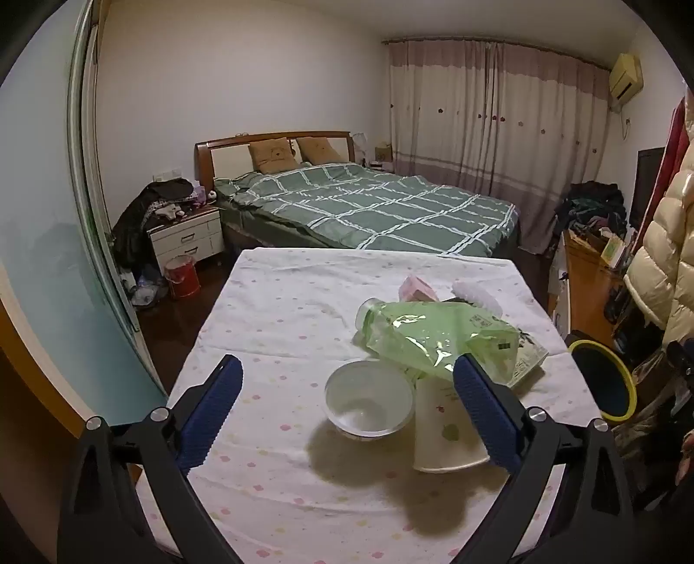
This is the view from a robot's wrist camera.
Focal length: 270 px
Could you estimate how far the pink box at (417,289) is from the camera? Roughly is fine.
1 foot
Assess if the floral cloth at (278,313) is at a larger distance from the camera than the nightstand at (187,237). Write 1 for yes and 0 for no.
0
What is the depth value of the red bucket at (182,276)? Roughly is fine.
5 feet
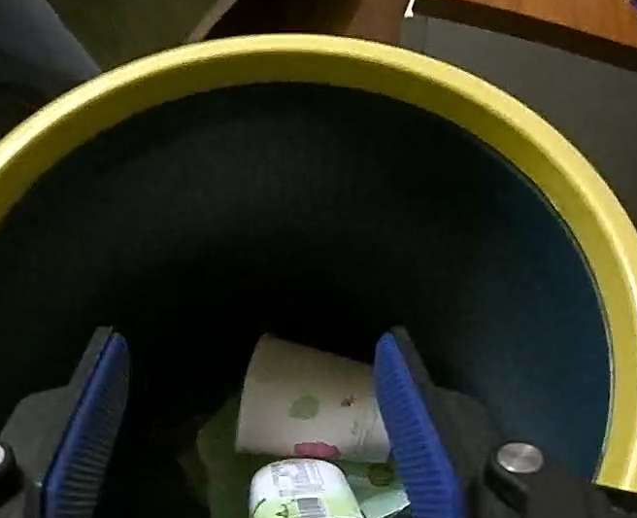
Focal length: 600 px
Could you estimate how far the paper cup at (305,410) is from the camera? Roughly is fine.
1 foot
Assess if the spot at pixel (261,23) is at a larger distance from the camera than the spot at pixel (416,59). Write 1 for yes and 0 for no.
1
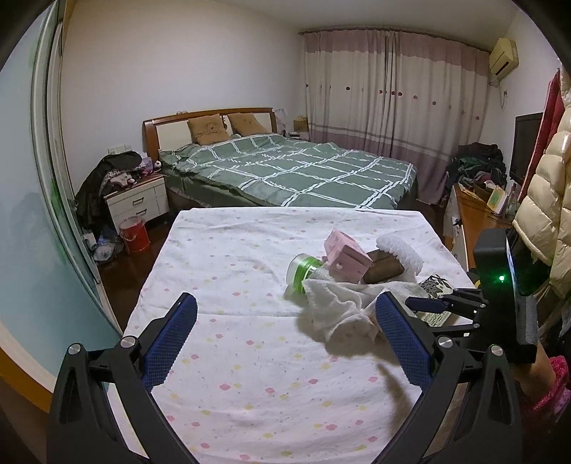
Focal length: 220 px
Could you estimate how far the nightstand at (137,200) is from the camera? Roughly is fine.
5 feet
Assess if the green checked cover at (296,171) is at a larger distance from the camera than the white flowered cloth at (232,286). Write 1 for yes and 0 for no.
1
